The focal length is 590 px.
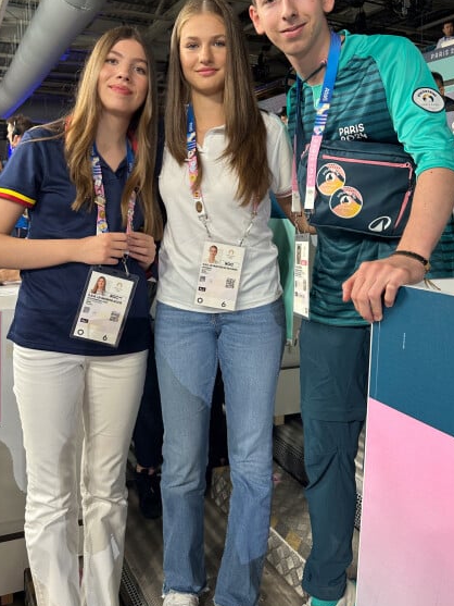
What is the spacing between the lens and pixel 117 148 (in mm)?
1352

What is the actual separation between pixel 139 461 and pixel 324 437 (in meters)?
0.97

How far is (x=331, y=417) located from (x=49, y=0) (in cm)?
618

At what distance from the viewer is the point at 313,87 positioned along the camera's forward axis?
1254 millimetres

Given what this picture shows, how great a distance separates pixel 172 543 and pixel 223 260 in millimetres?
716

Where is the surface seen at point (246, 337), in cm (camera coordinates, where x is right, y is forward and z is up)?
(4, 135, -8)

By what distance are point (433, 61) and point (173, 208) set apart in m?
6.80

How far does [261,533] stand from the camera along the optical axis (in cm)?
143

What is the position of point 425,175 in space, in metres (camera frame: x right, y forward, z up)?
(0.35, 1.02, 0.22)

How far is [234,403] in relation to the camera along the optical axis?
1396mm

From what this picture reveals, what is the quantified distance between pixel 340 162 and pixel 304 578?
92cm

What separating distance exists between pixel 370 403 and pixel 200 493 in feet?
2.50

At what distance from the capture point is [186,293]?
1329mm

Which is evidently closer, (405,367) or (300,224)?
(405,367)

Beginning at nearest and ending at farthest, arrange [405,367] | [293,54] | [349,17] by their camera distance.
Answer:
[405,367] → [293,54] → [349,17]

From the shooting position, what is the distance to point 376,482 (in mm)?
838

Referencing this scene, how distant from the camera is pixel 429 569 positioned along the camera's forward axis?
77cm

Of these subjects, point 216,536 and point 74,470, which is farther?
point 216,536

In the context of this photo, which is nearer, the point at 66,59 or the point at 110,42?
the point at 110,42

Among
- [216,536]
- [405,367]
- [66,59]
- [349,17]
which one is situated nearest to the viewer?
[405,367]

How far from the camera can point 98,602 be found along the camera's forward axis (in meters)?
1.45

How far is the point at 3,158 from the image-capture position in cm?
1748

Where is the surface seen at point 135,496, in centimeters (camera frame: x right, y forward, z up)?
(-34, 223, -71)
